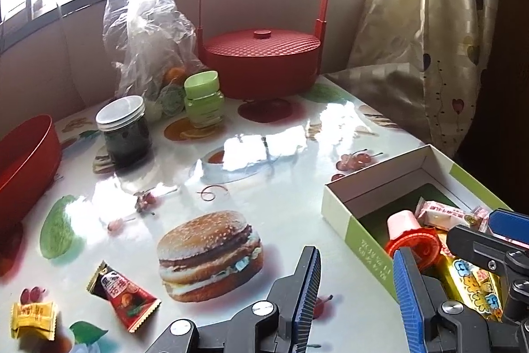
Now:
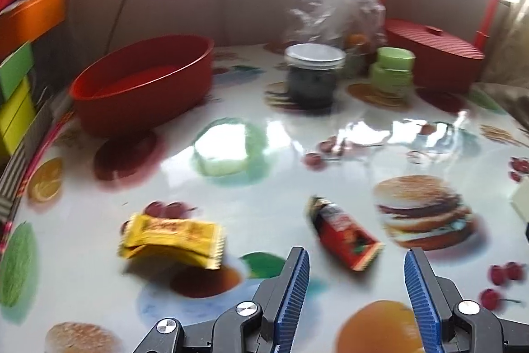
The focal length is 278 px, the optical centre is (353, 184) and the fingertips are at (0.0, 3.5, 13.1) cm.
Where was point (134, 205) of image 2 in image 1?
[15, 294]
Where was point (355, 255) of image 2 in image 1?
[132, 317]
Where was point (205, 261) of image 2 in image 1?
[47, 334]
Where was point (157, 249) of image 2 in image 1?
[25, 329]
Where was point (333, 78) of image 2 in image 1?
[143, 127]
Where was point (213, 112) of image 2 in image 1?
[57, 193]
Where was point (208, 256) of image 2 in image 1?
[49, 331]
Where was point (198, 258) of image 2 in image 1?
[44, 333]
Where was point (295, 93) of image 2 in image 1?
[112, 154]
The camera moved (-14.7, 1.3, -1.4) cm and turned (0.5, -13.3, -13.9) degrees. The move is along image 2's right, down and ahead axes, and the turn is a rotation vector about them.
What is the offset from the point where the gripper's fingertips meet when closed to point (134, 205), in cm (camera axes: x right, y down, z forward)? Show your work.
Same point in image 1: (15, 294)
Lens distortion: too large to triangulate
Estimated depth ≈ 18.0 cm
Right of the camera ≈ -18.5 cm
Down from the camera ≈ 1.7 cm
Offset = (right, down, depth) - fingertips = (-18.5, 1.7, 18.0) - (0.0, 3.5, 13.1) = (-18.5, -1.8, 4.9) cm
If I closed now, would that point be between the fingertips? no
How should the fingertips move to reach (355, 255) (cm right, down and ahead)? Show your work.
Same point in image 1: (132, 317)
Lens distortion: too large to triangulate
Estimated depth ≈ 18.4 cm
Right of the camera = (x - centre x) × depth / focal length = (355 - 353) × 18.4 / 278 = 0.1 cm
Down from the camera = (y - centre y) × depth / focal length = (255 - 184) × 18.4 / 278 = 4.7 cm
Offset = (right, down, depth) - fingertips = (0.1, 4.7, 18.4) - (0.0, 3.5, 13.1) = (0.1, 1.2, 5.3) cm
If I closed now, would that point be between the fingertips? no
